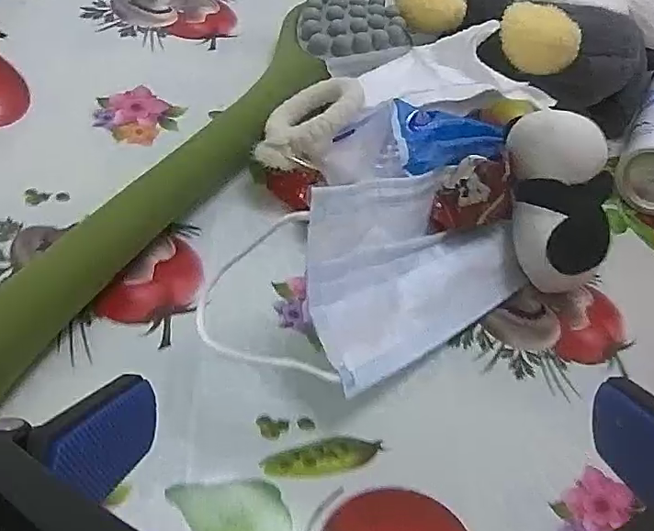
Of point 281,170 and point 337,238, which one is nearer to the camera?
point 337,238

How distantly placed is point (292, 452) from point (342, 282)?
81 millimetres

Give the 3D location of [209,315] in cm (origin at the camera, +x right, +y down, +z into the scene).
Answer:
(-5.8, 2.5, 33.8)

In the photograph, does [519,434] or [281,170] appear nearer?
[519,434]

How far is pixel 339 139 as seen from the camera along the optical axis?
0.38 meters

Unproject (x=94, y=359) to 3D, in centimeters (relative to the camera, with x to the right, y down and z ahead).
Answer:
(-10.8, 4.4, 30.5)

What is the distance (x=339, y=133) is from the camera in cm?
38.2

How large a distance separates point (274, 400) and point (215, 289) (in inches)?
2.74

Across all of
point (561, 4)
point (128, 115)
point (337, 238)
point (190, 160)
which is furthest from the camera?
point (561, 4)

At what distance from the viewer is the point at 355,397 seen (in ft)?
1.06

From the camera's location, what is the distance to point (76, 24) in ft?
1.54

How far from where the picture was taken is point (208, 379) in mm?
313

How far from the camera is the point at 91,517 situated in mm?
72

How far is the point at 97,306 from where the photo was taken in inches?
12.77

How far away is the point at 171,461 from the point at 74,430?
0.18 m

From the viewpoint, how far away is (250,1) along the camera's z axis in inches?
21.30

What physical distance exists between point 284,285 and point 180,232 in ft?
0.21

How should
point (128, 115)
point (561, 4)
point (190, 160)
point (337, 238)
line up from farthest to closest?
point (561, 4) > point (128, 115) > point (190, 160) > point (337, 238)

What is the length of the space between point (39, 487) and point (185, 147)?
1.036 feet

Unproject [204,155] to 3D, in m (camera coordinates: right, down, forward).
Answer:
(-0.069, -0.061, 0.379)

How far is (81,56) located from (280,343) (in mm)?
263

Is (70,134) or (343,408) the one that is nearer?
(343,408)

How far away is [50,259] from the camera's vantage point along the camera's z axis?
30.5cm
